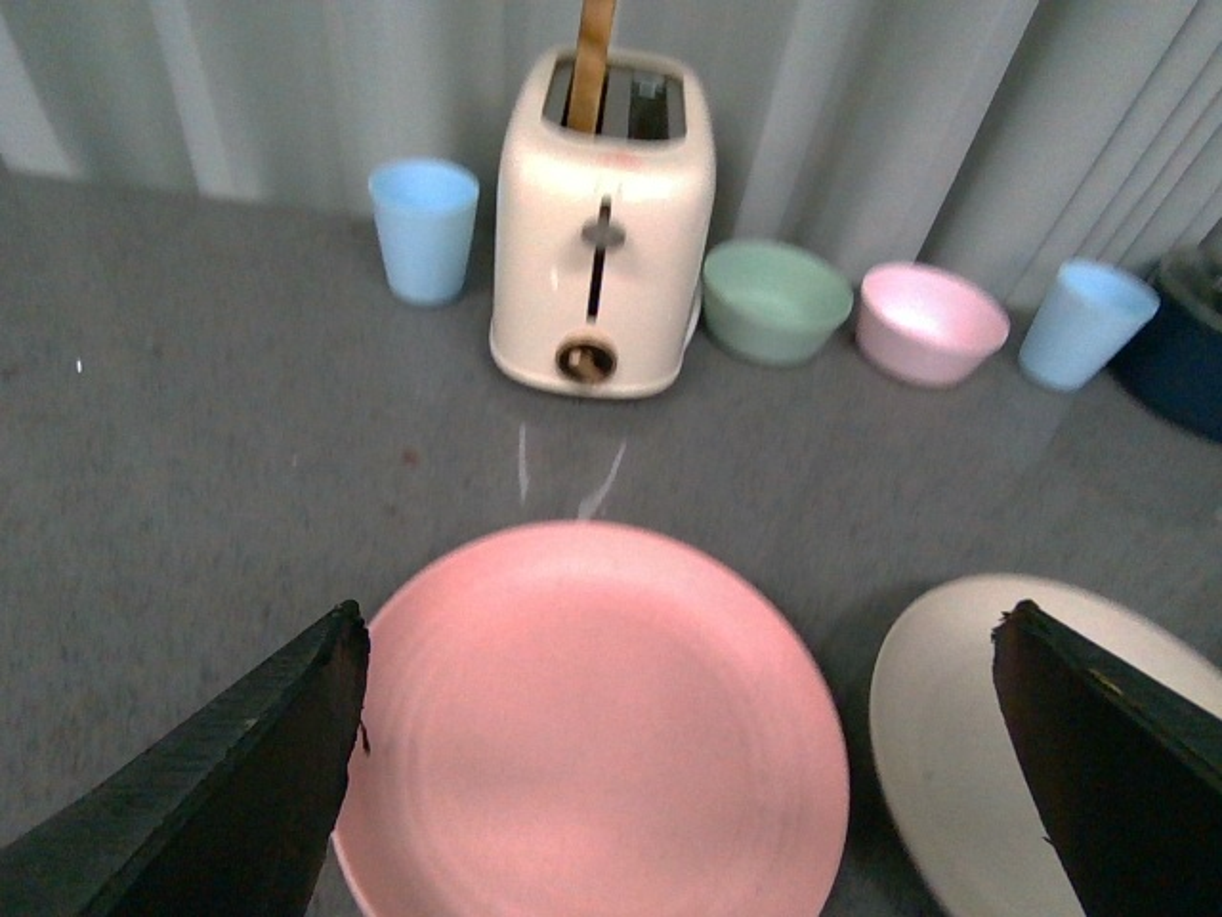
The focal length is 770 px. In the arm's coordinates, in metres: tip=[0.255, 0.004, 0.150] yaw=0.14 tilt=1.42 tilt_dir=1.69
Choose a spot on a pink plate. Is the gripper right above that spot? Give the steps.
Pink plate: pixel (590, 717)
Going straight down, the gripper lands: below the picture
Offset right in the picture: about 0.015 m
Offset up in the picture: about 0.144 m
Picture right, in the arm's axes = (cos(yaw), sin(yaw)) = (cos(0.14), sin(0.14)) = (0.990, 0.140)
Picture up, in the arm's axes = (-sin(yaw), cos(yaw)) = (-0.140, 0.990)
Move = offset right * picture right + offset up * picture up = 0.015 * (0.990, 0.140) + 0.144 * (-0.140, 0.990) = (-0.005, 0.145) m
New position = tip + move = (0.255, 0.004) + (-0.005, 0.145) = (0.250, 0.149) m
Length of the move = sqrt((-0.005)^2 + 0.145^2) = 0.145 m
Lined up (within 0.02 m)? 0.145 >= 0.02, so no
